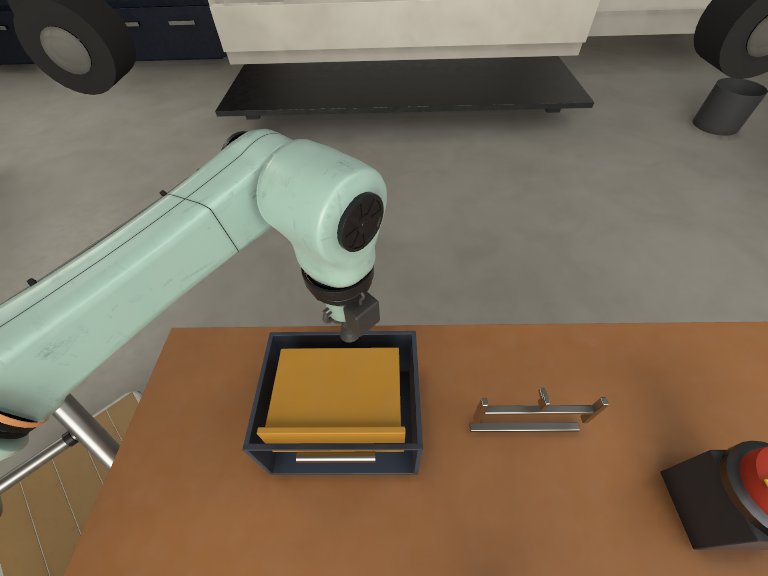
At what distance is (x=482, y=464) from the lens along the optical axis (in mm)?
646

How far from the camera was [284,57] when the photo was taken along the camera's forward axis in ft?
8.295

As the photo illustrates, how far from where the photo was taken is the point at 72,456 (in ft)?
4.087

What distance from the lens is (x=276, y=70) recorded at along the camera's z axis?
3086 mm

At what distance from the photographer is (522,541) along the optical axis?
57.5 centimetres

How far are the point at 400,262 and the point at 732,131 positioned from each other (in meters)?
2.702

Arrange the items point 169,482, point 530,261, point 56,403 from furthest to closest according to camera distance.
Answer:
1. point 530,261
2. point 169,482
3. point 56,403

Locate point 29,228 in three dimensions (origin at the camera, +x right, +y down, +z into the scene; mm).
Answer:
(-2138, -359, 2218)

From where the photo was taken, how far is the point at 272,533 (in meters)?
0.590

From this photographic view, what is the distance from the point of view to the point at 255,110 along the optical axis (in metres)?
2.642

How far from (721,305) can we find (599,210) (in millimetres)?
773

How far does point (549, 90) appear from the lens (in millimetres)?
2722

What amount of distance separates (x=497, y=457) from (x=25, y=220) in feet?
9.805

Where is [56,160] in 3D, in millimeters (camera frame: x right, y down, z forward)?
(-2398, -934, 2694)

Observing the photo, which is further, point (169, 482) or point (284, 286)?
point (284, 286)

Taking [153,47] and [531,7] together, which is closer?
[531,7]

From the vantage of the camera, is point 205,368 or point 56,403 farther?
point 205,368

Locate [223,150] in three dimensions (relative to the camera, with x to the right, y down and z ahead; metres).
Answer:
(-0.132, -0.113, 0.302)

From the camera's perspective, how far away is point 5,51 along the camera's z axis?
3.653m

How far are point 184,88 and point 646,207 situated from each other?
153.32 inches

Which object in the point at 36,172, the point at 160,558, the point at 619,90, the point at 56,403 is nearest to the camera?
the point at 56,403

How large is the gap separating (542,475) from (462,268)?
1.369 m

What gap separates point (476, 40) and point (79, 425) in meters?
2.816
